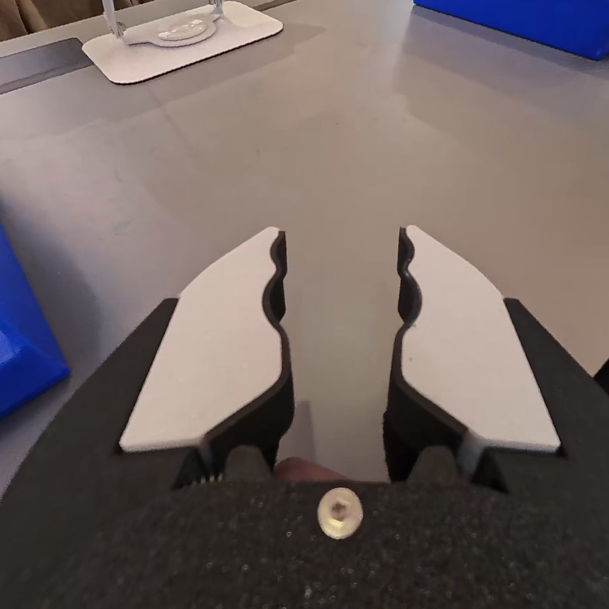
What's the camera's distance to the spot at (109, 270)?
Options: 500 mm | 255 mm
255 mm
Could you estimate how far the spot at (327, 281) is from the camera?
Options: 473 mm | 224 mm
224 mm
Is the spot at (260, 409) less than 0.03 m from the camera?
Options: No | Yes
No
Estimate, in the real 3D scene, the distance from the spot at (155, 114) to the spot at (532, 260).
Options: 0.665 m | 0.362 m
0.362 m
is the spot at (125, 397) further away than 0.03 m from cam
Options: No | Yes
Yes
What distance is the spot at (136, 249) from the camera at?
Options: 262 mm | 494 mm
262 mm
